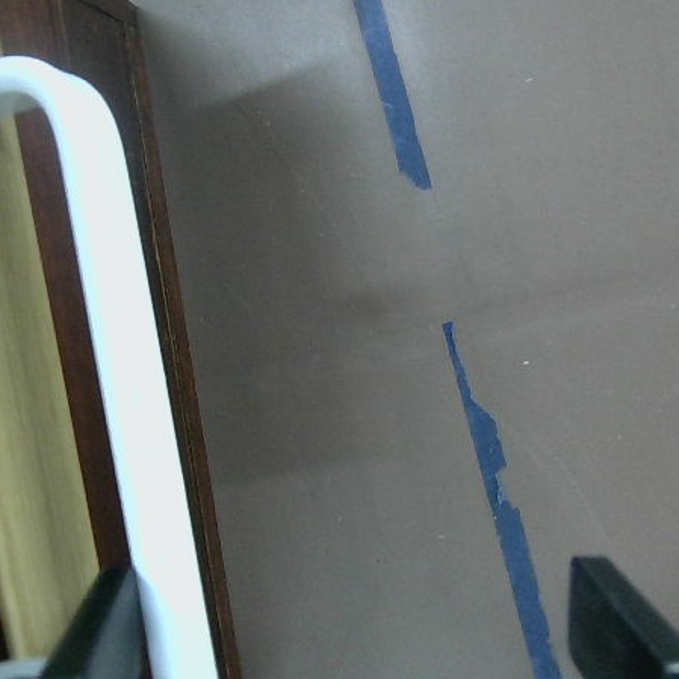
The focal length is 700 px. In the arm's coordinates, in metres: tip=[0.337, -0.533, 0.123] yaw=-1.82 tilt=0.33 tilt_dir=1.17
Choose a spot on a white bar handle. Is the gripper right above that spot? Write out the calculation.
White bar handle: at (2, 86)
Where the gripper would land: (431, 458)
Error right in the image ≈ -0.065 m
Error up in the image ≈ 0.111 m
Image right, in the arm's axes = (cos(yaw), sin(yaw)) = (cos(-1.82), sin(-1.82)) = (-0.247, -0.969)
Image up, in the arm's axes = (-sin(yaw), cos(yaw)) = (0.969, -0.247)
Move = error right × image right + error up × image up = -0.065 × (-0.247, -0.969) + 0.111 × (0.969, -0.247) = (0.124, 0.036) m
New position = tip + move = (0.337, -0.533) + (0.124, 0.036) = (0.461, -0.497) m
Length of the move = √(0.124² + 0.036²) = 0.129 m
Lined up (within 0.02 m)? 0.129 ≥ 0.02, so no
